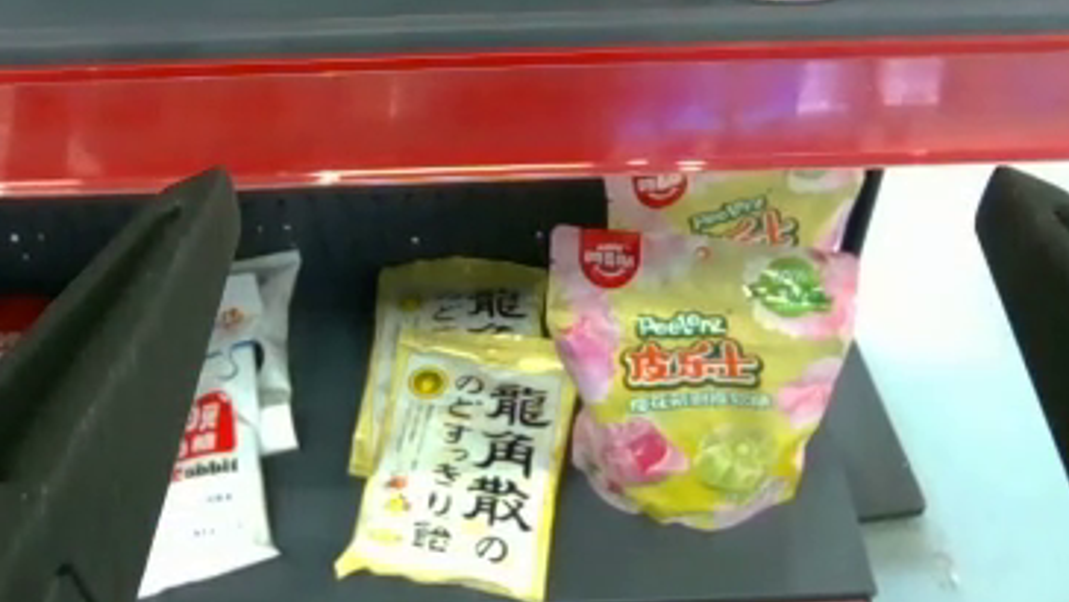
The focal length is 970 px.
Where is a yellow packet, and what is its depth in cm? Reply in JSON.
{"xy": [491, 430], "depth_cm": 65.6}
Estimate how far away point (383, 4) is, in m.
0.298
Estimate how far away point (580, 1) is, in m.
0.293
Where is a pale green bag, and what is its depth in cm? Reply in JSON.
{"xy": [723, 365], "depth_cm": 55.4}
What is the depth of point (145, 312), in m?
0.099
